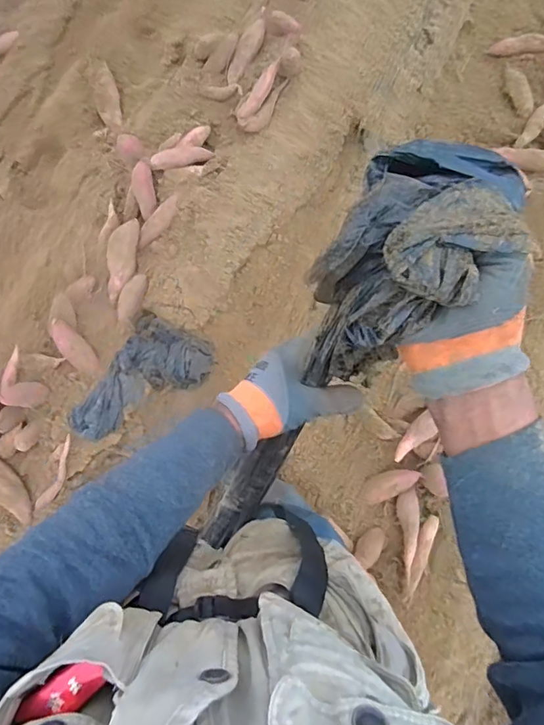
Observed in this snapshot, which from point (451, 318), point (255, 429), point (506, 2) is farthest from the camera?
point (506, 2)

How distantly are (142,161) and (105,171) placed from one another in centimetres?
23.7

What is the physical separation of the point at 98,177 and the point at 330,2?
1095 mm

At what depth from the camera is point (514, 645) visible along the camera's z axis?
355 millimetres

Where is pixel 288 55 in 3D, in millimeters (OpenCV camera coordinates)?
(55, -1040, 1550)

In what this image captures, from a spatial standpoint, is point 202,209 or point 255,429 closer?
point 255,429

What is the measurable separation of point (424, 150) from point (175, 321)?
3.999ft

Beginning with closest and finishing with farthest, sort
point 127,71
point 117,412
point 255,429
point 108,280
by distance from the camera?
point 255,429
point 117,412
point 108,280
point 127,71

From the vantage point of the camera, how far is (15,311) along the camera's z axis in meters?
1.588

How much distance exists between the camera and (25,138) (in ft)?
5.511

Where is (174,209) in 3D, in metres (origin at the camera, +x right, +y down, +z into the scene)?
(-0.323, -0.504, 1.519)

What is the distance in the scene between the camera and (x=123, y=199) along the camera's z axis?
5.149 ft

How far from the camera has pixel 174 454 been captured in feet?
1.420

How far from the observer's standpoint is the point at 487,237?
299 millimetres

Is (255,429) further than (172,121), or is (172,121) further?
(172,121)

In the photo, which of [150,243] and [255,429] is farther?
[150,243]

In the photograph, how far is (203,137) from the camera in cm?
164.1

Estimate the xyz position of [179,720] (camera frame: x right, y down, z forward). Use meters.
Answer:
(-0.044, 0.168, 0.232)

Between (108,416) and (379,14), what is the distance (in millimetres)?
1737

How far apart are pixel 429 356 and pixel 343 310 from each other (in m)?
0.074

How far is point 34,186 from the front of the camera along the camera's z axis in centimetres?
167.3

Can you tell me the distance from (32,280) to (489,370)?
1649 millimetres

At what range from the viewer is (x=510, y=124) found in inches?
70.16
